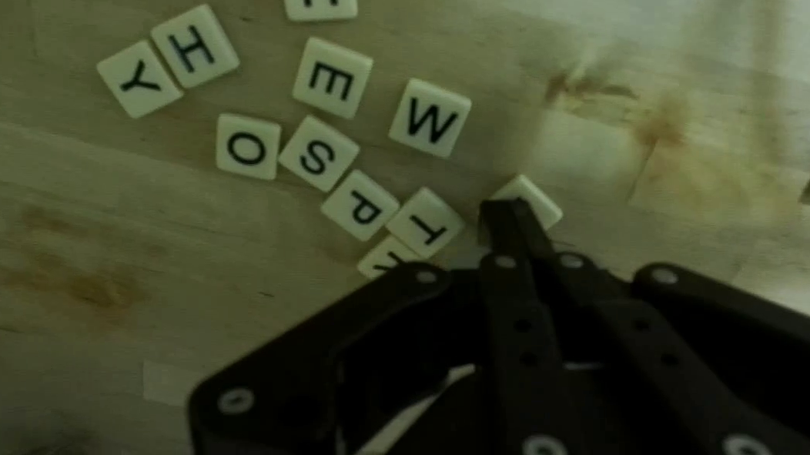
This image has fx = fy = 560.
What gripper opening do I need for the letter block @ (x=359, y=206)? Roughly is fine. Say it as you would aloud.
Nineteen millimetres.
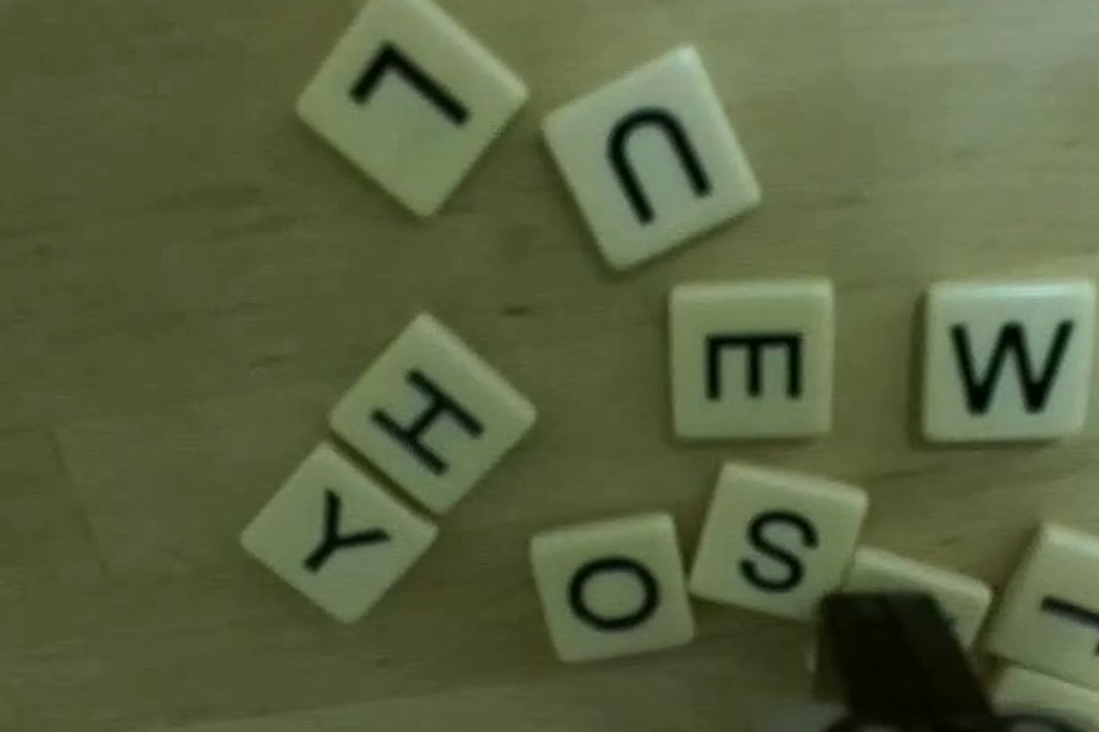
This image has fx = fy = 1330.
What gripper opening do I need for the tile @ (x=432, y=419)? Roughly is fine. Say it as you would aloud.
Nineteen millimetres.
